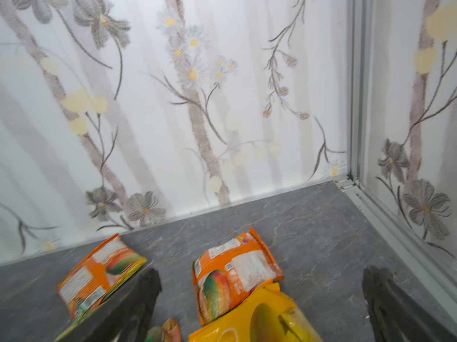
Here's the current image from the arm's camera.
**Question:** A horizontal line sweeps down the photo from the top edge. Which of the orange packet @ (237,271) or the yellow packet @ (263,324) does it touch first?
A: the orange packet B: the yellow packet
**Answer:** A: the orange packet

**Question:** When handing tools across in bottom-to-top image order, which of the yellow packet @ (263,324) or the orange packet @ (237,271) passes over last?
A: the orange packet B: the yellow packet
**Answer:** A: the orange packet

